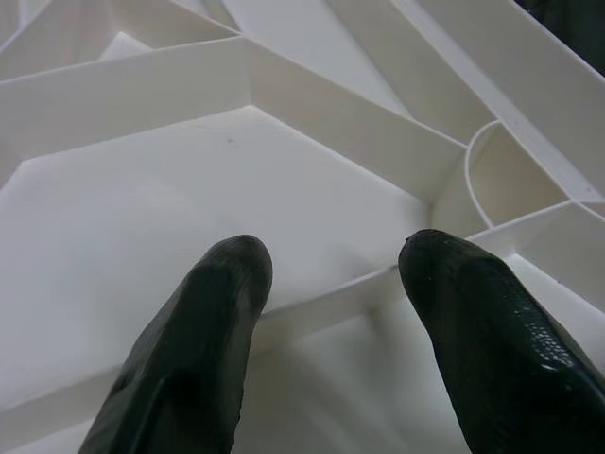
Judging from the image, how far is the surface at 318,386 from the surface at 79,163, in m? It comes to 0.131m.
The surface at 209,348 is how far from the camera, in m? 0.061m.
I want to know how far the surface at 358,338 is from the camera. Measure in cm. Depth: 12.3cm.
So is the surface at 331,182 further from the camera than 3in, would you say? yes
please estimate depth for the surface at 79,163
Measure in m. Depth: 0.159m.
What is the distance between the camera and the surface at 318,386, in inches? Roughly 4.5in from the viewpoint.
